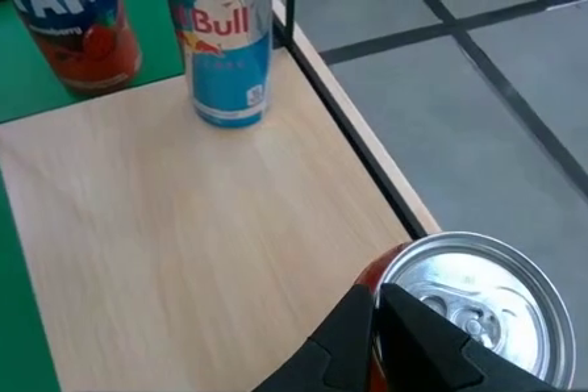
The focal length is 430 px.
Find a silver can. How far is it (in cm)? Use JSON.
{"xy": [459, 270], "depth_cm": 11.9}
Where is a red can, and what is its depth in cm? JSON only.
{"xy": [79, 28], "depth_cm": 27.5}
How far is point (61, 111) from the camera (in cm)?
26.5
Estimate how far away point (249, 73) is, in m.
0.239
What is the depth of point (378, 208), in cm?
26.3
